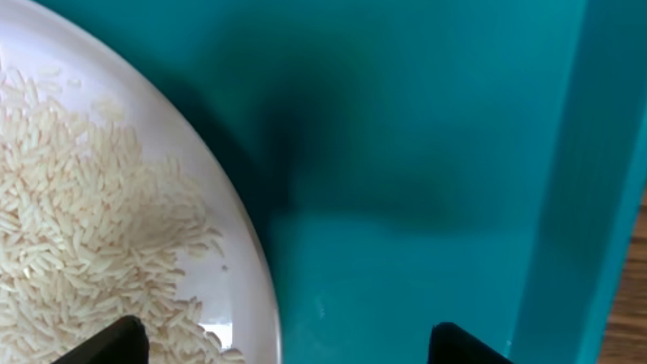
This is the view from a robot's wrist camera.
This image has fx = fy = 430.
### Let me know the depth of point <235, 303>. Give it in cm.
11.9 cm

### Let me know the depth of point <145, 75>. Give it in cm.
11.2 cm

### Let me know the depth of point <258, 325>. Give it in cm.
12.0 cm

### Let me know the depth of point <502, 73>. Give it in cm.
11.7 cm

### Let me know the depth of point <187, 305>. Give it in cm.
11.7 cm

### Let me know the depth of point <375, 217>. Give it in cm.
12.4 cm

